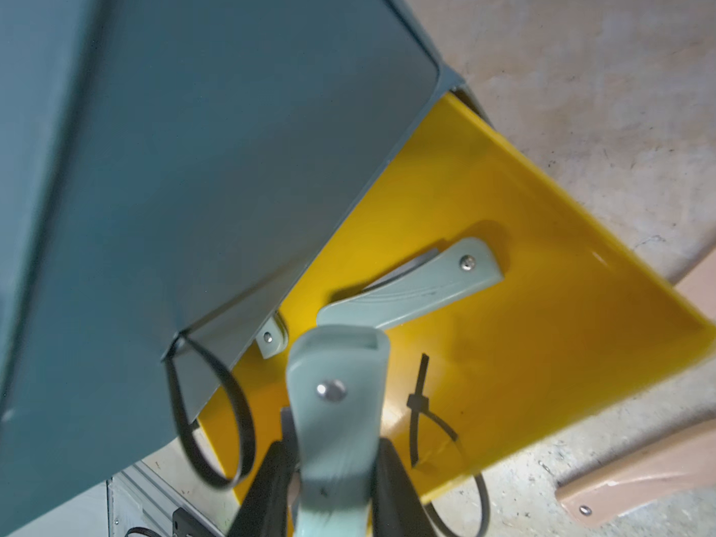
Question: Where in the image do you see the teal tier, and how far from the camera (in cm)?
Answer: (258,131), 5.8 cm

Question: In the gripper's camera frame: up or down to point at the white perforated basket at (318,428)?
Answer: I don't see any white perforated basket in this image.

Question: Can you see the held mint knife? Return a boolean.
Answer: True

